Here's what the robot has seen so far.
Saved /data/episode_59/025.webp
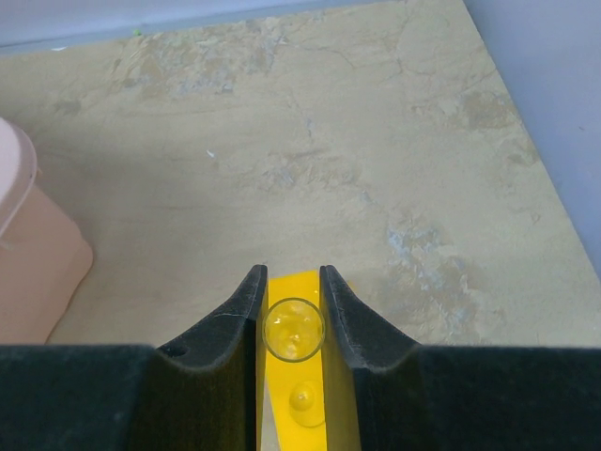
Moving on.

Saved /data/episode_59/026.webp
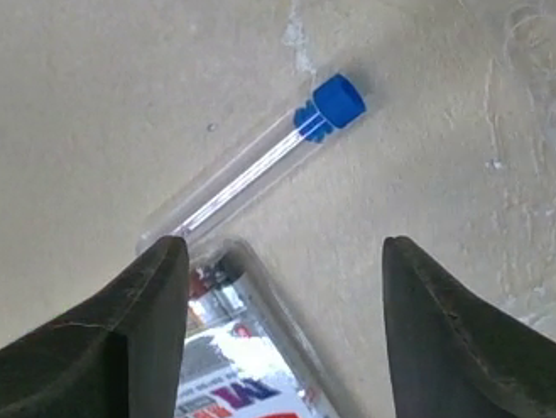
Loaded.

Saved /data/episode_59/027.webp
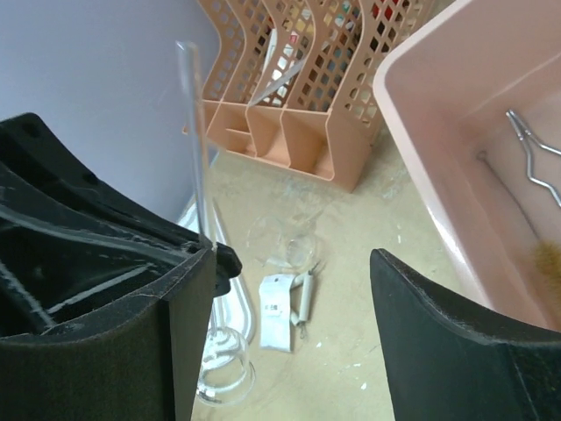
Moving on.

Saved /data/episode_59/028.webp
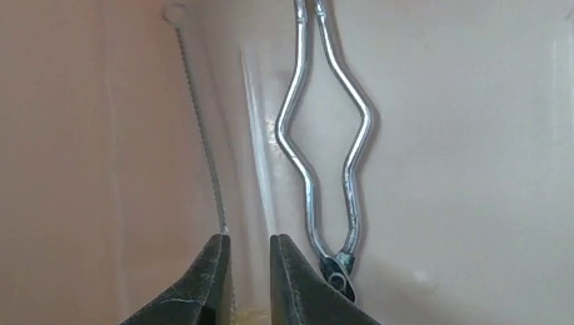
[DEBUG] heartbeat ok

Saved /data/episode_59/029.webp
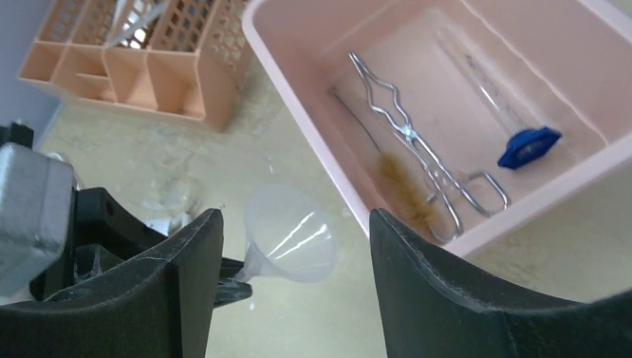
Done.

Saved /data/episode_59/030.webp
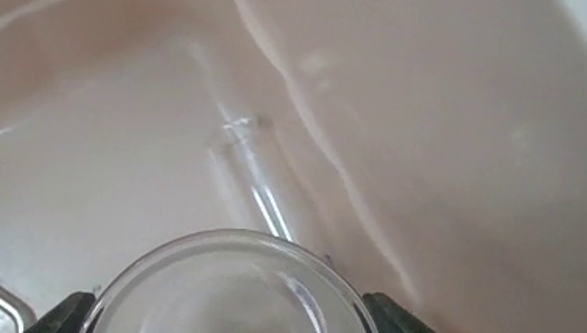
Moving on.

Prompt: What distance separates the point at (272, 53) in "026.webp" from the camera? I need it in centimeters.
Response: 19.8

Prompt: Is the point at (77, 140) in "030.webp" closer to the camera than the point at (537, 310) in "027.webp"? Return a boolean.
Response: true

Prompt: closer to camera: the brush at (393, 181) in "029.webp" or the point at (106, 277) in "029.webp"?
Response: point at (106, 277) in "029.webp"

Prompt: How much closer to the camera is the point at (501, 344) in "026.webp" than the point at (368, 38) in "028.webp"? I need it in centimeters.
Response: 9.9

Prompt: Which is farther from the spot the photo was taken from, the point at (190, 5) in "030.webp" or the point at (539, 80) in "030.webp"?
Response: point at (190, 5) in "030.webp"

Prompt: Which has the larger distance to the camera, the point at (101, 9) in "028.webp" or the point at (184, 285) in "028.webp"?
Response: point at (101, 9) in "028.webp"

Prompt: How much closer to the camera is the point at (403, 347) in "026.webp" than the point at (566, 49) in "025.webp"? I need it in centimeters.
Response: 22.0

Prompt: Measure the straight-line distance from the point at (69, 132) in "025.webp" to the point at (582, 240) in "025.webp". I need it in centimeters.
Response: 45.1

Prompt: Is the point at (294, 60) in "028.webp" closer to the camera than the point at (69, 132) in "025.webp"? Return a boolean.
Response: true

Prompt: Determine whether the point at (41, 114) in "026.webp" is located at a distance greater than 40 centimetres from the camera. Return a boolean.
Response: false

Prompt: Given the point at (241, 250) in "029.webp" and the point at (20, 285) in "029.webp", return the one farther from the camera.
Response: point at (241, 250) in "029.webp"

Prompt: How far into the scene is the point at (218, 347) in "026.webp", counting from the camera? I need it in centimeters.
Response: 22.8

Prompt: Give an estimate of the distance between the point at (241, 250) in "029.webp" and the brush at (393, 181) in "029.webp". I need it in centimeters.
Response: 18.8

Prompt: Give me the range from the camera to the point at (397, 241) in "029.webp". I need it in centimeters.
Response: 11.1

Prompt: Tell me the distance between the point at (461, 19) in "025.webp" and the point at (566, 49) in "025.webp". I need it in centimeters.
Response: 11.5

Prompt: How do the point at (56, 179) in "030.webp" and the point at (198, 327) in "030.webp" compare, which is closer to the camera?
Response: point at (198, 327) in "030.webp"

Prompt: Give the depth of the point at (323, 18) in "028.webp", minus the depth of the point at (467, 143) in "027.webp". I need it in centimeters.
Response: -18.1

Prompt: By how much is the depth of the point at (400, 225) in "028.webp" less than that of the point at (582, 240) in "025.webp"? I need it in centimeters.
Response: 16.4

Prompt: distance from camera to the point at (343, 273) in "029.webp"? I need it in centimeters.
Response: 42.3

